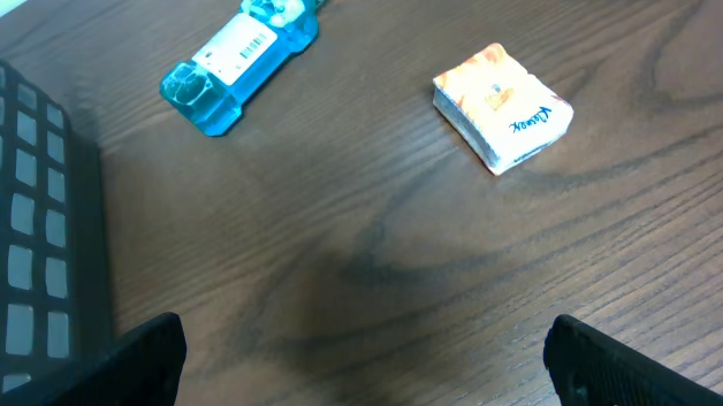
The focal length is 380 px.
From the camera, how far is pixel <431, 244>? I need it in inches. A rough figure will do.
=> Maybe 9 inches.
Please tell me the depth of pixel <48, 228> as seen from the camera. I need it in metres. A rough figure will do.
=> It's about 0.24 metres away.
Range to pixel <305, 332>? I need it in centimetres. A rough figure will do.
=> The camera is 22 centimetres from pixel <305, 332>.
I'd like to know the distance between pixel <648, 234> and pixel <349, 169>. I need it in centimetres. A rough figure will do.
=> My estimate is 18 centimetres.
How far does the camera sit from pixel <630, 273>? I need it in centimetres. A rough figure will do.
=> It's about 19 centimetres away.
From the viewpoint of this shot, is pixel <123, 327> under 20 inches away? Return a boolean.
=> true
